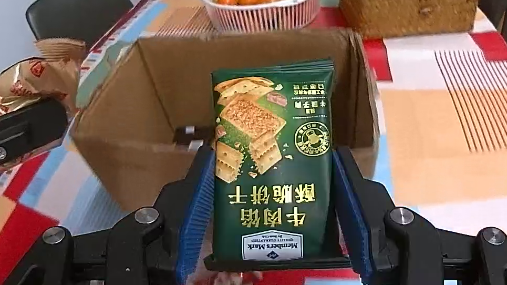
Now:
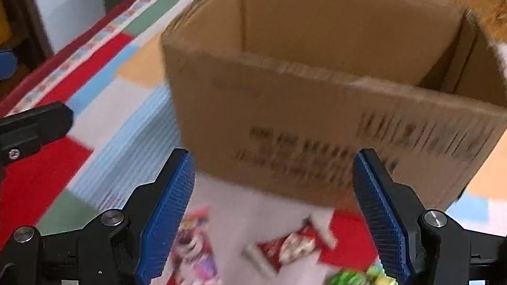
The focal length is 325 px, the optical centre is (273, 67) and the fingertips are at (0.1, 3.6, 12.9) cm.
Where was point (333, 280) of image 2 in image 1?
out of view
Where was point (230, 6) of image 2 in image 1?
[137, 80]
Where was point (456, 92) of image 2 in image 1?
[355, 119]
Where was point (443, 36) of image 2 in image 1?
[336, 64]
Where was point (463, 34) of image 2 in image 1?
[352, 60]
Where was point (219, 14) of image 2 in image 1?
[128, 91]
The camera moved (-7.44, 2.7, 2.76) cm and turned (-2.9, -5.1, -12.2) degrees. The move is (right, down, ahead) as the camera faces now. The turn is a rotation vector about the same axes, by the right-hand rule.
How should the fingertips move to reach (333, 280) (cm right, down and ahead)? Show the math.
Same point in image 1: out of view, so can't triangulate
Depth by eye ≈ 19.9 cm
Right of the camera ≈ 4.5 cm
Down from the camera ≈ 15.7 cm
Offset = (right, down, depth) - fingertips = (4.5, 15.7, 19.9) - (0.1, 3.6, 12.9) = (4.4, 12.1, 7.0) cm
Between the fingers? no
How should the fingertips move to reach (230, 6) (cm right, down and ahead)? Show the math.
Same point in image 1: (137, 80)
Lens distortion: too large to triangulate
Depth by eye ≈ 30.6 cm
Right of the camera = (x - centre x) * depth / focal length = (230 - 273) * 30.6 / 325 = -4.0 cm
Down from the camera = (y - centre y) * depth / focal length = (6 - 67) * 30.6 / 325 = -5.7 cm
Offset = (right, down, depth) - fingertips = (-4.0, -5.7, 30.6) - (0.1, 3.6, 12.9) = (-4.1, -9.3, 17.7) cm
Between the fingers? no
